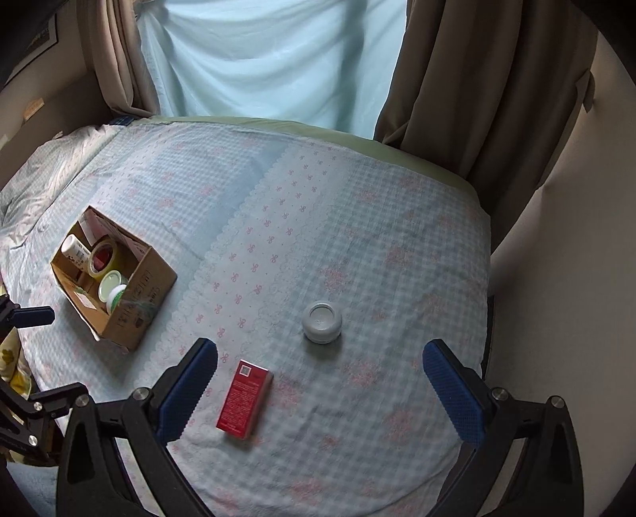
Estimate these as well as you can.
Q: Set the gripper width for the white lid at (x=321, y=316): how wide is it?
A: 5.2 centimeters
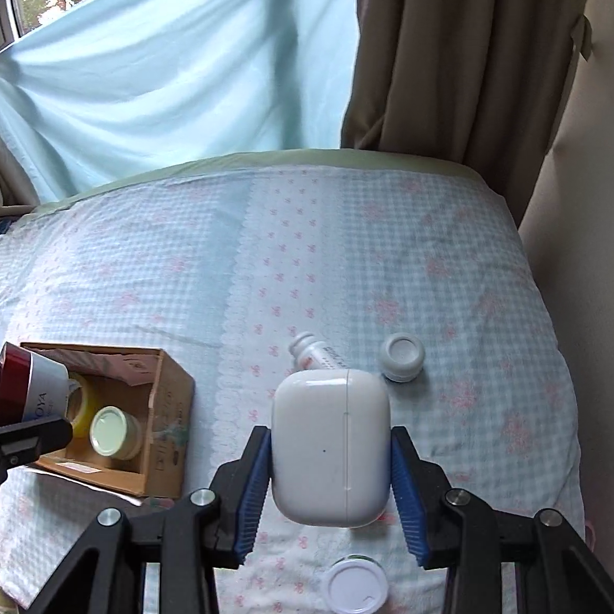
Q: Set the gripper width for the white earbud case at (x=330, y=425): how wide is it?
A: 3.6 centimeters
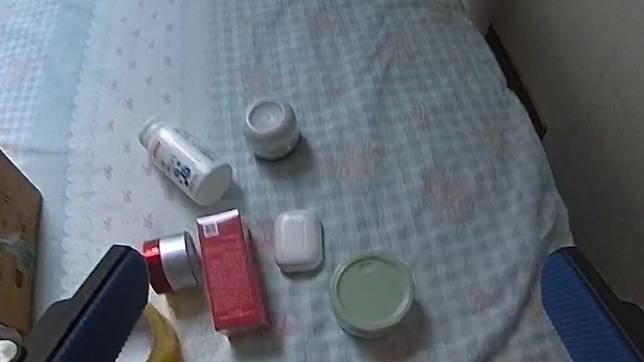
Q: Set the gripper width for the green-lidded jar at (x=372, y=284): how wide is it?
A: 6.7 centimeters
